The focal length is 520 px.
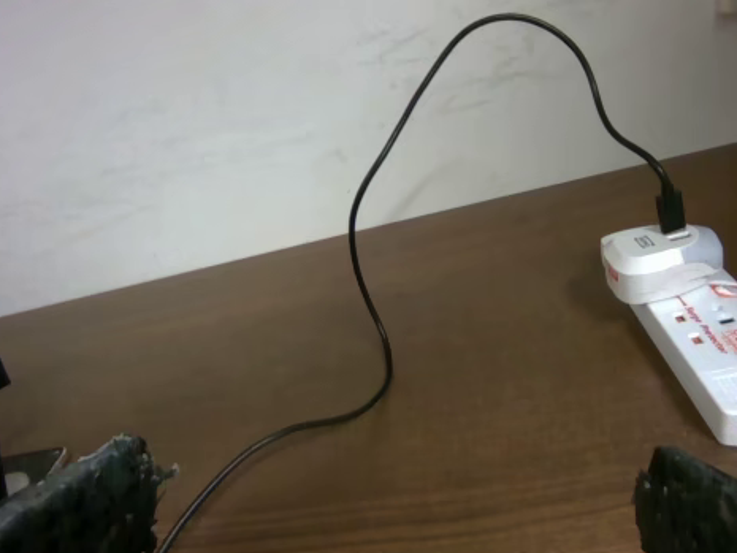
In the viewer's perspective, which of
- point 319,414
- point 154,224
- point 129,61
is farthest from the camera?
point 154,224

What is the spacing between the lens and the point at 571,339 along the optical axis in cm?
35.6

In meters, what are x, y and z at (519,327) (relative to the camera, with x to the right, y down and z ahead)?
(0.115, 0.039, 0.386)

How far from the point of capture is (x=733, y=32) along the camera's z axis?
0.503m

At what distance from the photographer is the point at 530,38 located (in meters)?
0.521

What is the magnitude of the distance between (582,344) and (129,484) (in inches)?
12.69

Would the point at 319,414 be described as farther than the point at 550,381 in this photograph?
Yes

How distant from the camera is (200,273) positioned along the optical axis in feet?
2.192

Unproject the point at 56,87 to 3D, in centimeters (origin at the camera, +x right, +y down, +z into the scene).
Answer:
(-33.7, -20.5, 57.7)

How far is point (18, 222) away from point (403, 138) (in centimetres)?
48.4

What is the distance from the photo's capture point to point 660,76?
0.530 m

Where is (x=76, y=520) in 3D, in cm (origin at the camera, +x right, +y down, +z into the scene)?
(-4.2, 3.5, 7.7)

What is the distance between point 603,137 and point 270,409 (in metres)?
0.461

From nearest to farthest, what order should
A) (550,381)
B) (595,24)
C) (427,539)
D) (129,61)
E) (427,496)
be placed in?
(427,539), (427,496), (550,381), (595,24), (129,61)

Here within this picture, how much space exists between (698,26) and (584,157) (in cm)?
16.8

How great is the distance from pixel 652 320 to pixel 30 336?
26.33 inches

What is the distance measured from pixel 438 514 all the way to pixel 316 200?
1.396 ft

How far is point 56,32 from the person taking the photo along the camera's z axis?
21.64 inches

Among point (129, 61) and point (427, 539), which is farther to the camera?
point (129, 61)

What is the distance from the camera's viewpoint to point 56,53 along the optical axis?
22.00 inches

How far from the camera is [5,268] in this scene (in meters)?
0.689

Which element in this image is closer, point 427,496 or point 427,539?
point 427,539

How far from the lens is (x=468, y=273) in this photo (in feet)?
1.573
